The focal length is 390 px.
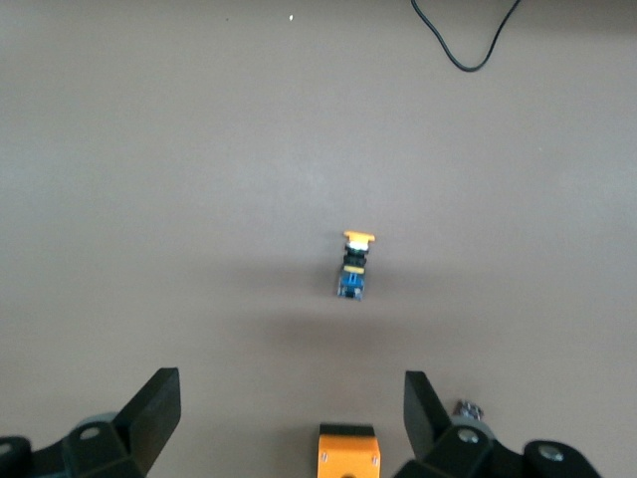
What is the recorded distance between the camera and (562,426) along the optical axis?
501 millimetres

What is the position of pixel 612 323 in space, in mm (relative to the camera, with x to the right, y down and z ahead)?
(376, 107, 492)

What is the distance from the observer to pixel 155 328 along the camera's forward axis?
19.77 inches

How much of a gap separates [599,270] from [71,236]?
684 mm

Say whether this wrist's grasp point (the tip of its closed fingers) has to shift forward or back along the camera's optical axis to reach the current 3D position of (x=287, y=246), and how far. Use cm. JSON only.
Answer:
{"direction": "forward", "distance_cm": 33.0}

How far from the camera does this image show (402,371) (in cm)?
50.1

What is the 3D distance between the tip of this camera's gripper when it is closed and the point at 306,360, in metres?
0.352

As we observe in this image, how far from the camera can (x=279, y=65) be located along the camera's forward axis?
480 millimetres

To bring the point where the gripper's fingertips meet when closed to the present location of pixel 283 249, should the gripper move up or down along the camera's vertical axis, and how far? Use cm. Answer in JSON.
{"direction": "up", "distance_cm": 4.8}

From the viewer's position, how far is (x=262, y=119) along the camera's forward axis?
48.4 cm

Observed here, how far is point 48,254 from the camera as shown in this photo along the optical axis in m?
0.499

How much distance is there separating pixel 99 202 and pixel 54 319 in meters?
0.167

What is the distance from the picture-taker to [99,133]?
48.8 centimetres

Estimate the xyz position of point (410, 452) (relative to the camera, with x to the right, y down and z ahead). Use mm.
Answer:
(119, 281, 507)

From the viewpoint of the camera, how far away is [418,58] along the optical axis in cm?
47.7

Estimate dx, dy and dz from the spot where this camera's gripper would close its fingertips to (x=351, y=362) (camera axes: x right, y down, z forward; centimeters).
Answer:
(5.1, 10.0, 33.7)

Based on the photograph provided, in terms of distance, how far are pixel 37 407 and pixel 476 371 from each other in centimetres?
58.5

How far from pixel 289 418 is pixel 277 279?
0.186 metres

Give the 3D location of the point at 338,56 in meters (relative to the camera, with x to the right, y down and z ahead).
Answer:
(0.022, -0.230, 0.478)

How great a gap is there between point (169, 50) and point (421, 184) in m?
0.360

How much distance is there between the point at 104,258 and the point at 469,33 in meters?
0.545

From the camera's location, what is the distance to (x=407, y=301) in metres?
0.495
